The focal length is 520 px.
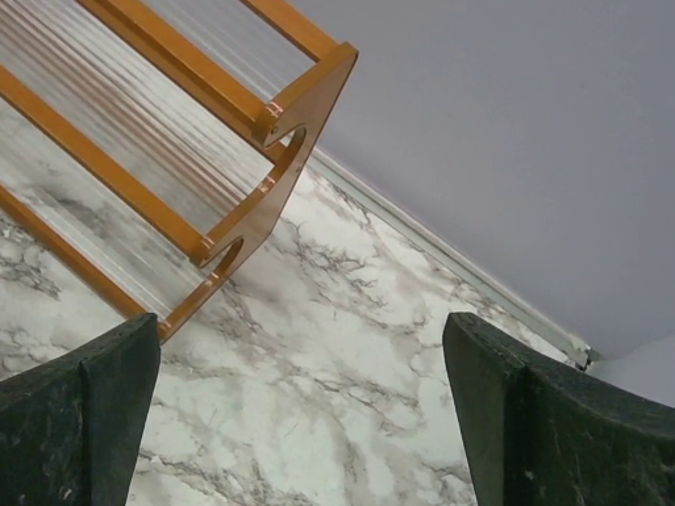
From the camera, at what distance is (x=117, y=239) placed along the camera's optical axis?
0.563 m

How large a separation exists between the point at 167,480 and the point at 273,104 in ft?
1.207

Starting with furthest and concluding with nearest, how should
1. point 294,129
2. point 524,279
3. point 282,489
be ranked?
point 524,279 → point 282,489 → point 294,129

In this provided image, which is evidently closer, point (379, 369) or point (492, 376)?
point (492, 376)

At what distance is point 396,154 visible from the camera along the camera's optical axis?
0.658 meters

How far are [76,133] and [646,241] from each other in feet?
1.901

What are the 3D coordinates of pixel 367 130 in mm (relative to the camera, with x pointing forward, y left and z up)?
(655, -38, 154)

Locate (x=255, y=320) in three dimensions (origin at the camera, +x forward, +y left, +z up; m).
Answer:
(0.579, 0.092, -0.075)

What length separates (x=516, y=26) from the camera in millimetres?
476

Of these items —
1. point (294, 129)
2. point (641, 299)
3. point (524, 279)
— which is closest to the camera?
point (294, 129)

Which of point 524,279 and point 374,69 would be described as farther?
point 524,279

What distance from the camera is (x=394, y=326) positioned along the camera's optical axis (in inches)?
24.91

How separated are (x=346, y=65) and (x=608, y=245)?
400 mm

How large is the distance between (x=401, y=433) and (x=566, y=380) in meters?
0.518

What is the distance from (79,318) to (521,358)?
1.675ft

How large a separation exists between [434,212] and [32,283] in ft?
1.587

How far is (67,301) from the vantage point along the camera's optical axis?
1.704 ft

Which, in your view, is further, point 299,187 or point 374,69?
point 299,187

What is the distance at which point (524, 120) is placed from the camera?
1.765ft

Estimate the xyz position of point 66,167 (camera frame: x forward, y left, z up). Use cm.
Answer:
(57.8, 30.8, 9.7)

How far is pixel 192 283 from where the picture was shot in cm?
57.1

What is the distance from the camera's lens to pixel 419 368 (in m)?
0.620

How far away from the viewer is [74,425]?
0.094m
